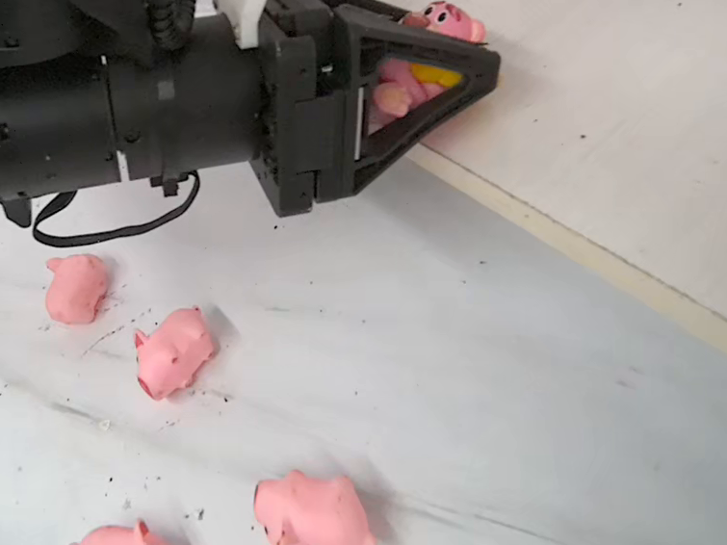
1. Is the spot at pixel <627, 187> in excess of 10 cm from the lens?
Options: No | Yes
Yes
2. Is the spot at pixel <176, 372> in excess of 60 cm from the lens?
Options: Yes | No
No
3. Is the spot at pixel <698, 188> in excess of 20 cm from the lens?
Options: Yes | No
Yes
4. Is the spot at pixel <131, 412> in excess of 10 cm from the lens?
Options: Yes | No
Yes
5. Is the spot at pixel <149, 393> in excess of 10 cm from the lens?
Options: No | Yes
Yes
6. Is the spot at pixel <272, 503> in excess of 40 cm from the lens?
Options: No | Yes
No
